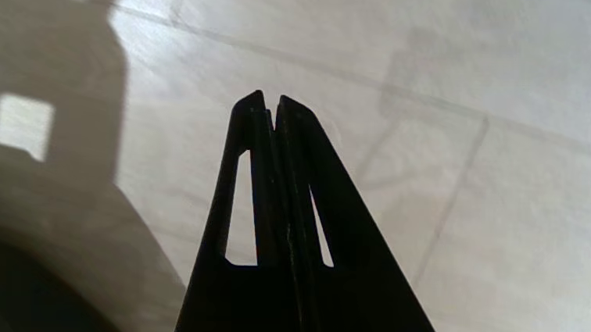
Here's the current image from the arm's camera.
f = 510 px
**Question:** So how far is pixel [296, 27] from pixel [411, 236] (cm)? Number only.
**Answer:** 22.2

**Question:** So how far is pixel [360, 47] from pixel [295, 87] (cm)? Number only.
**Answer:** 6.5

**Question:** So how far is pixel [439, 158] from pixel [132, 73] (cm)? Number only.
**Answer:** 28.8

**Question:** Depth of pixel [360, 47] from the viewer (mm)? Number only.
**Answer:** 437

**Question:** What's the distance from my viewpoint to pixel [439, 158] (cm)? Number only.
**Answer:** 47.0

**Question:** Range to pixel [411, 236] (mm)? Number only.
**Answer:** 494

